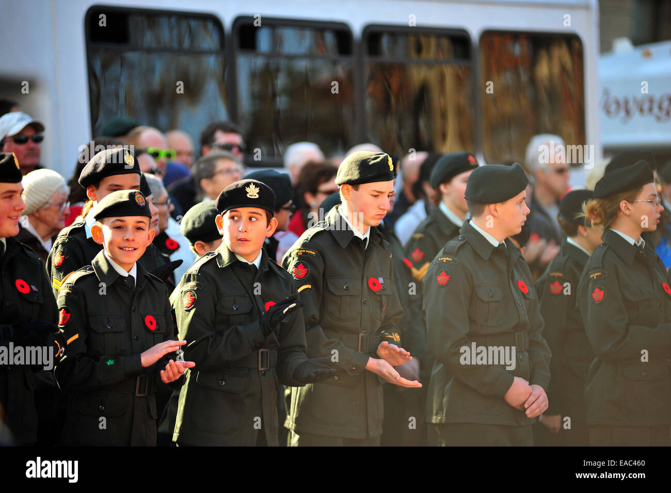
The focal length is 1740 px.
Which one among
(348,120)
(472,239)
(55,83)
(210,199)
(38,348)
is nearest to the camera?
(38,348)

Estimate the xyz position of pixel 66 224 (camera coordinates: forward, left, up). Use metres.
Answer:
(10.35, 1.60, 0.13)

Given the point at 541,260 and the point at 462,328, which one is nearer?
the point at 462,328

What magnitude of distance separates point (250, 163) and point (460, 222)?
19.6ft

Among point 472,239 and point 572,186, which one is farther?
point 572,186

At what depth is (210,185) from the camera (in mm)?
11797

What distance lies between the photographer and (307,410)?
8570 mm

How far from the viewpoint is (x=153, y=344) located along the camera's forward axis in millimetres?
7773

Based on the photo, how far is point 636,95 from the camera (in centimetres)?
2634

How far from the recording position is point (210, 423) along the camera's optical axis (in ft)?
25.5

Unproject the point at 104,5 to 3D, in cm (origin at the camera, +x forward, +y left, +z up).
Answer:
(1520, 202, 210)

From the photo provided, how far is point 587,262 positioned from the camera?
9.73 m

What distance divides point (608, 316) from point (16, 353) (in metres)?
3.28

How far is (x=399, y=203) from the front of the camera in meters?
15.4

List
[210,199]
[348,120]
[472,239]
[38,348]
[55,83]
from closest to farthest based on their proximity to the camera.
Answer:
[38,348], [472,239], [210,199], [55,83], [348,120]

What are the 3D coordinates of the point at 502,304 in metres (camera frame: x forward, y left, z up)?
(8.62, -0.83, -0.29)

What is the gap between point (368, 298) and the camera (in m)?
8.75

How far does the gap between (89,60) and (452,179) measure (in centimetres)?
481

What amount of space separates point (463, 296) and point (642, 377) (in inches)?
50.4

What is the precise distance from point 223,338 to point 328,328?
1.13m

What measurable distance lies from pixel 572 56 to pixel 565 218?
10313 mm

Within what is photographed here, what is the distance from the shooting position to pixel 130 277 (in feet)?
25.5

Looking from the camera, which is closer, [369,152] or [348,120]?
[369,152]
